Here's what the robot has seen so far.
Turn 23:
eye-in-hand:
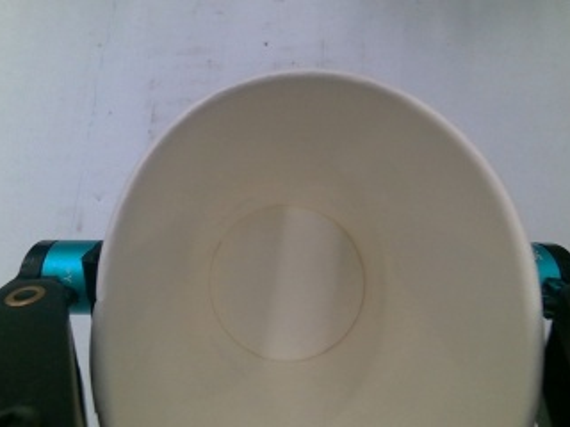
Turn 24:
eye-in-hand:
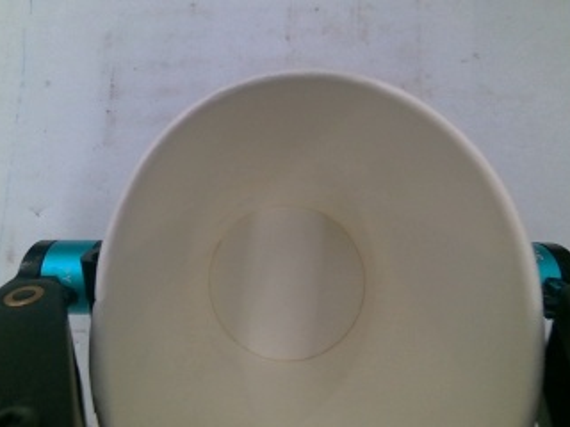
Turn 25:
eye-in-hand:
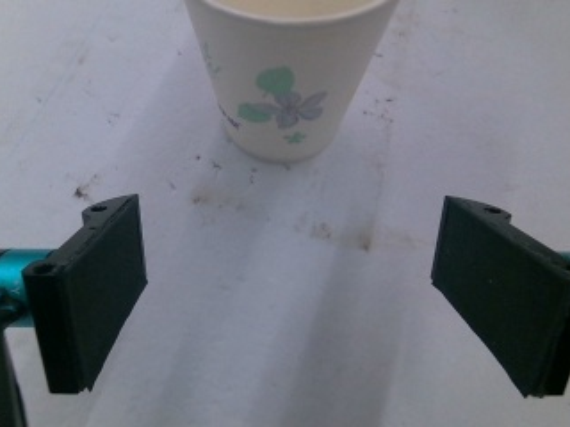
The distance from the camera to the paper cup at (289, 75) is 11cm.
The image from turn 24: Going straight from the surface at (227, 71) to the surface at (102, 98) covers 5cm.
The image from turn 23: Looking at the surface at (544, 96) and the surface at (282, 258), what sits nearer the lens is the surface at (282, 258).
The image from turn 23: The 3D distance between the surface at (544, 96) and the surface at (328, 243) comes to 17cm.
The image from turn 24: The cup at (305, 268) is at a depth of 12cm.
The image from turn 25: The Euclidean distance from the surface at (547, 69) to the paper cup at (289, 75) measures 15cm.
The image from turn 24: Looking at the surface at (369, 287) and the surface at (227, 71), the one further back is the surface at (227, 71).
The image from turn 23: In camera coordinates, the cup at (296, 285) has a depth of 12cm.
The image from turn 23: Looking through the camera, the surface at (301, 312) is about 11cm away.
